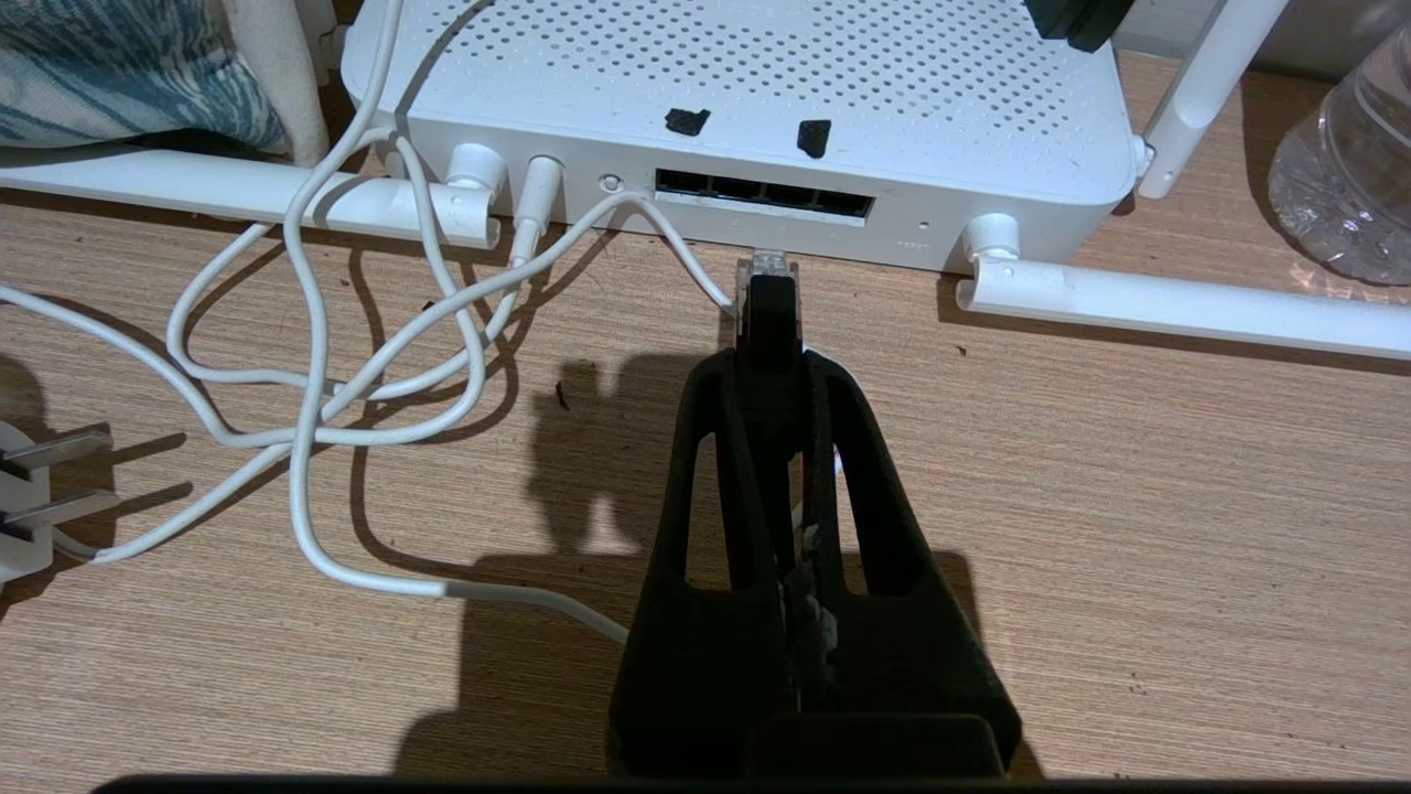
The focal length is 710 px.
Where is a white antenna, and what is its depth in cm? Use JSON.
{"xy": [1203, 84], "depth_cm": 16.8}
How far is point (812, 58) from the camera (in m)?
0.178
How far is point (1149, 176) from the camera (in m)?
0.193
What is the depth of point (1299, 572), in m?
0.173
